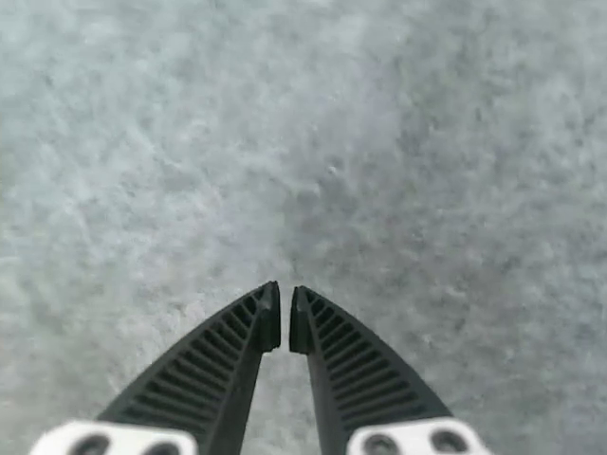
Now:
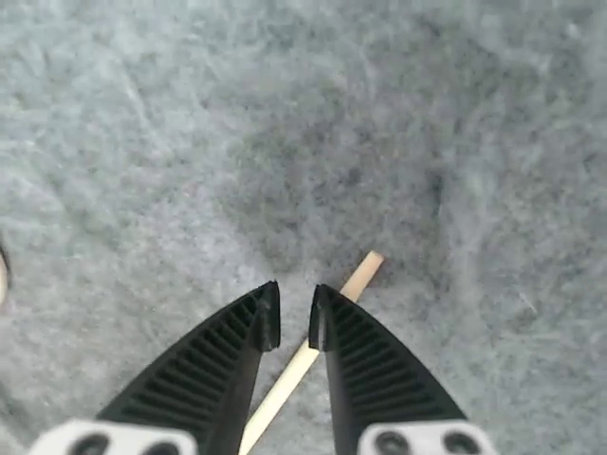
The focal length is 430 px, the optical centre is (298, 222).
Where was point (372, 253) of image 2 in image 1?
hidden
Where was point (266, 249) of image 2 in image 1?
[160, 327]
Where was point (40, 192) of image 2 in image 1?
[14, 292]
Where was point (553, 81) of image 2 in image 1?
[328, 201]
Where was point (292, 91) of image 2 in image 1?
[178, 215]
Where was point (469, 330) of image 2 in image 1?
[302, 384]
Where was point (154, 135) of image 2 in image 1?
[92, 248]
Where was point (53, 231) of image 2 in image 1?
[18, 321]
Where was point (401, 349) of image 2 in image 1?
on the gripper
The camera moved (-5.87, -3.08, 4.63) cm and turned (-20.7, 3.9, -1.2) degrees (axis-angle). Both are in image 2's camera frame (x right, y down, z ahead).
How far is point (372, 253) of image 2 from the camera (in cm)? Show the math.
Match in image 1: hidden, so can't triangulate
Estimated depth ≈ 12.2 cm
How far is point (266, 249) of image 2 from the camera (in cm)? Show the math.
Match in image 1: (160, 327)
Lens distortion: small
With the camera's turn undone = (160, 327) rotated by (20.7, -3.9, 1.2) degrees = (129, 167)
Disparity in x = 129 - 266 = -137 px
Pixels from centre = 129 - 298 = -169 px
Depth = (focal length · move right - pixels from centre · move ahead) / disparity = (430 · (-5.87) - (-169) · 4.63) / (-137) = (-2524.1 - (-782.47)) / (-137) = -1741.63 / (-137) = 12.7 cm
